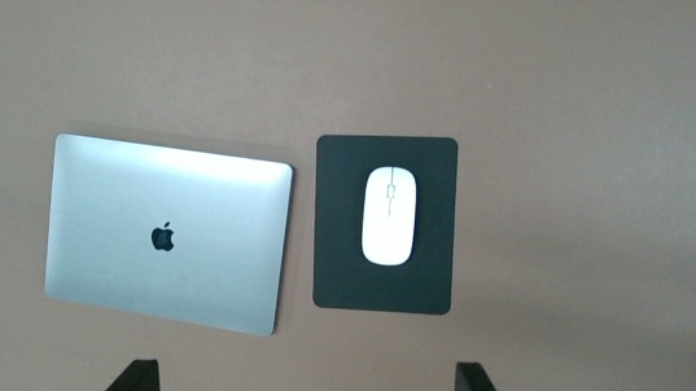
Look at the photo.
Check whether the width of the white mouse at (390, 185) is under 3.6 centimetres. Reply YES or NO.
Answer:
NO
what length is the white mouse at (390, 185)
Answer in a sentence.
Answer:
It comes to about 11.4 centimetres.
